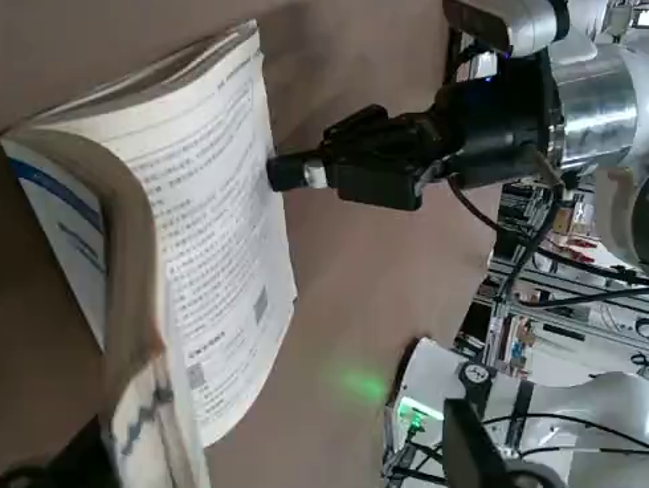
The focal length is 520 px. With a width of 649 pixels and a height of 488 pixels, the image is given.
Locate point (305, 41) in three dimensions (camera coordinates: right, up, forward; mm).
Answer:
(-14, 147, 372)

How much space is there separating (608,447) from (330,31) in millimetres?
672

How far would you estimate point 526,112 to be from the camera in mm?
319

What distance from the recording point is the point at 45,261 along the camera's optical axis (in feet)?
0.76

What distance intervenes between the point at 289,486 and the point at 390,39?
1.570 ft

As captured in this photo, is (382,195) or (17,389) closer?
(17,389)

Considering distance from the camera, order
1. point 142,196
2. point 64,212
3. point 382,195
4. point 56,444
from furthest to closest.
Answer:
1. point 382,195
2. point 56,444
3. point 64,212
4. point 142,196

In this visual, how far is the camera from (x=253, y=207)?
323 mm

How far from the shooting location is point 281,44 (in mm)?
346

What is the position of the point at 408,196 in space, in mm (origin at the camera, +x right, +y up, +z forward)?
(50, 28, 307)

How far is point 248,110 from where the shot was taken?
0.982ft

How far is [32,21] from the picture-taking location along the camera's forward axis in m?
0.20

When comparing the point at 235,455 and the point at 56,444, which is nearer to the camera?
the point at 56,444

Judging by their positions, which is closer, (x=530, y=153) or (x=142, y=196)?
(x=142, y=196)

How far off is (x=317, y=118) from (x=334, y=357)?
282 millimetres

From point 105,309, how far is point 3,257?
0.13 meters

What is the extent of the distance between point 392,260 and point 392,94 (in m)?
0.23

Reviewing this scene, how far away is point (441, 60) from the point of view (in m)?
0.66

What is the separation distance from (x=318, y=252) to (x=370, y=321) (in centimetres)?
21.2

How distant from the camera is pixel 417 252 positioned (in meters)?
0.78

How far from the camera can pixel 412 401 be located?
84.3 cm

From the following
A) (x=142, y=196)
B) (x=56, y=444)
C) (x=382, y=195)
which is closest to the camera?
(x=142, y=196)

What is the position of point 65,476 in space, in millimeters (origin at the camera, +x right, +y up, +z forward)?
(-54, -48, 106)
